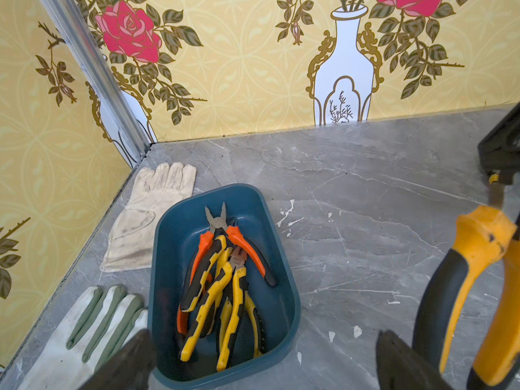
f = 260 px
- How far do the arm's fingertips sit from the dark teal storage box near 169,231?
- 33.9 cm.
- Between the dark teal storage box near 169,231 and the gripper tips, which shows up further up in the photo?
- The dark teal storage box near 169,231.
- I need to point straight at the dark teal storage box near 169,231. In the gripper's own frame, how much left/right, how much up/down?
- 14.3 cm to the left and 13.7 cm down.
